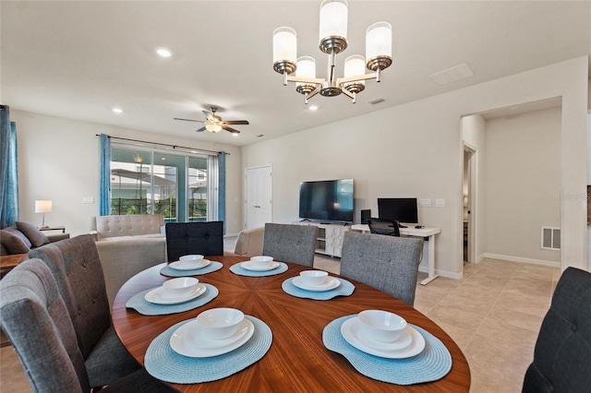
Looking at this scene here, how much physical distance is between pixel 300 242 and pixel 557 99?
3511 millimetres

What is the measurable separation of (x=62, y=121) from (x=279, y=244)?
217 inches

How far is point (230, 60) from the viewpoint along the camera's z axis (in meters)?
2.82

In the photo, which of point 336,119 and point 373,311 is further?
point 336,119

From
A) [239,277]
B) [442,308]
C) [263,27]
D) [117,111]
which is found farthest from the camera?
[117,111]

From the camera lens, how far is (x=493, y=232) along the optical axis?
193 inches

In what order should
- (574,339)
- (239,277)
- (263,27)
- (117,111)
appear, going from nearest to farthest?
(574,339)
(239,277)
(263,27)
(117,111)

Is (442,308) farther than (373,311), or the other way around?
(442,308)

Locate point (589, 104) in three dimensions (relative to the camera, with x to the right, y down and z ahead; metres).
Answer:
(3.90, -1.22, 3.29)

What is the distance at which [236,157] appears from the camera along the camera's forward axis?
24.7 feet

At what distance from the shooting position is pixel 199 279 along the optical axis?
1446 millimetres

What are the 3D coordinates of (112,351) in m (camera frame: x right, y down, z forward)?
(-0.86, 0.72, 1.16)

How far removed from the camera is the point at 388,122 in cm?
433

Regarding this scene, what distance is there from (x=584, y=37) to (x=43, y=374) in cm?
429

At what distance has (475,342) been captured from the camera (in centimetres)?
211

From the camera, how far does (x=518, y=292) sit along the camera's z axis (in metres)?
3.15

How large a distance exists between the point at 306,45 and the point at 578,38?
8.66ft

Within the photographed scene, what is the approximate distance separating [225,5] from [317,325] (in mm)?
2387

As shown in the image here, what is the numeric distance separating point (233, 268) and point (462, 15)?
2.76 metres

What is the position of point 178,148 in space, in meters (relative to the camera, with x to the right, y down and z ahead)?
(-3.02, -1.23, 6.41)

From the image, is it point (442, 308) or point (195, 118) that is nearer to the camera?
point (442, 308)

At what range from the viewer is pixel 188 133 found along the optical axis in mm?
5996

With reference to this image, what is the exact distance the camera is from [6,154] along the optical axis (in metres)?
3.94
